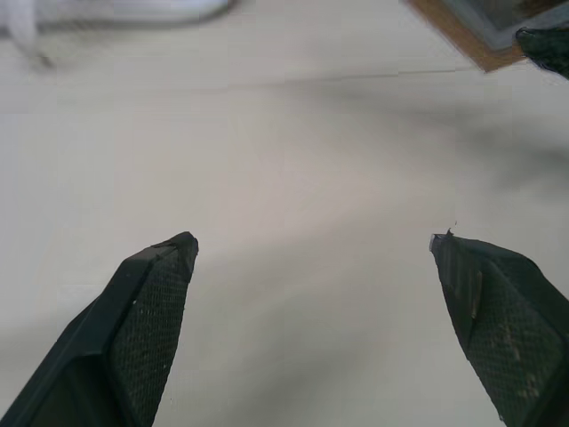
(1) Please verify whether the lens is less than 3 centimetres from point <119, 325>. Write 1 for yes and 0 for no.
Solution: 0
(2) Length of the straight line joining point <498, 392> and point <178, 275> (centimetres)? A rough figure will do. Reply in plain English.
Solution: The direct distance between point <498, 392> and point <178, 275> works out to 8 centimetres.
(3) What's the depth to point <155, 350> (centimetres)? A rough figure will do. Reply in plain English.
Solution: The z-distance from the camera to point <155, 350> is 7 centimetres.
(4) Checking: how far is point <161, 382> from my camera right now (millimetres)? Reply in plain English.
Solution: Point <161, 382> lies at roughly 77 millimetres from the camera.
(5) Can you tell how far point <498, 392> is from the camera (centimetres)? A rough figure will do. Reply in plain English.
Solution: In camera coordinates, point <498, 392> has a depth of 7 centimetres.
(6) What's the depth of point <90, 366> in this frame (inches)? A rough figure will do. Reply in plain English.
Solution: Point <90, 366> is at a depth of 2 inches.
